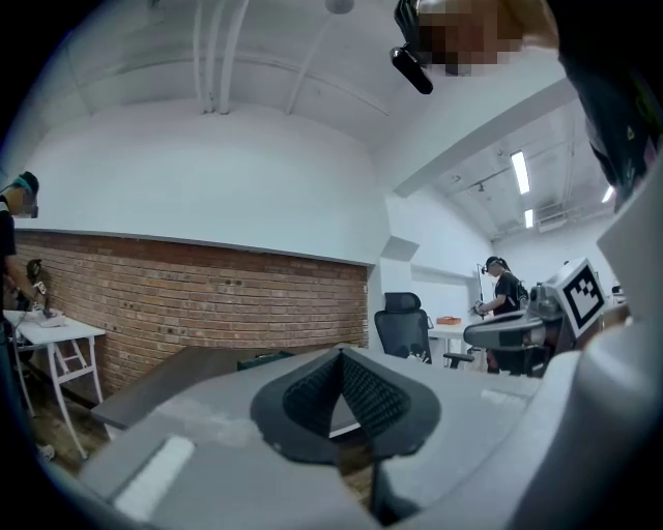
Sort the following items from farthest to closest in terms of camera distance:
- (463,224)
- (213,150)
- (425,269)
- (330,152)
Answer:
(463,224), (425,269), (330,152), (213,150)

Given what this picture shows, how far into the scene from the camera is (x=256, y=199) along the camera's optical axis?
0.976 m

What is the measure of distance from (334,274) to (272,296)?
0.510 meters

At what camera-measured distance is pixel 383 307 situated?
1172mm

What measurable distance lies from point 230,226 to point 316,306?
0.816 m

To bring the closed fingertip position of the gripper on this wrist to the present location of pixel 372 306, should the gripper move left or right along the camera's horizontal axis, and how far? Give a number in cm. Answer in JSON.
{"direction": "right", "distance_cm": 32.1}

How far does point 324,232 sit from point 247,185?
67.0 cm

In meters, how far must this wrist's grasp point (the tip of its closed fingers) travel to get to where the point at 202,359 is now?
0.924

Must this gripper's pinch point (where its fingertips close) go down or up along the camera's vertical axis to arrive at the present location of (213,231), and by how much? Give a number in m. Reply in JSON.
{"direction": "up", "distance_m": 0.268}

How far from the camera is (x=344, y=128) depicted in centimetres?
159.1

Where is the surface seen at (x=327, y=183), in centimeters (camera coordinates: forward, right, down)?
(128.5, -5.5, -73.0)

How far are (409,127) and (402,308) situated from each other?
1699 mm

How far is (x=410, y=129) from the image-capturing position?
1.128m

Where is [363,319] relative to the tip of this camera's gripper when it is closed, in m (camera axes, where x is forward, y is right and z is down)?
(1.197, 0.244, 0.411)

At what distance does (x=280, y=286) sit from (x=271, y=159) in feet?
3.384

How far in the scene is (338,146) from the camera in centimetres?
149.2

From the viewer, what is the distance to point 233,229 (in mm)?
872

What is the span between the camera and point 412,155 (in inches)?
44.20

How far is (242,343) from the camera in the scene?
2.837 feet

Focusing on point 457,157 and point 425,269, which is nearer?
point 457,157

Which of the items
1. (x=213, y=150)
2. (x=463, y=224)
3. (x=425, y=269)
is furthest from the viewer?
(x=463, y=224)

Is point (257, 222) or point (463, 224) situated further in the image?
point (463, 224)

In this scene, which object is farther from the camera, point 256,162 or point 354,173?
point 354,173

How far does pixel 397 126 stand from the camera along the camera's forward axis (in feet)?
4.223

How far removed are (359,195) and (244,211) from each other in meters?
1.033

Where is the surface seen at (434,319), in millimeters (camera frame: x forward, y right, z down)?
(1798, 1325, 705)

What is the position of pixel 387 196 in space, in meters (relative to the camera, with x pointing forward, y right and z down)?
(1.305, 0.488, -0.635)
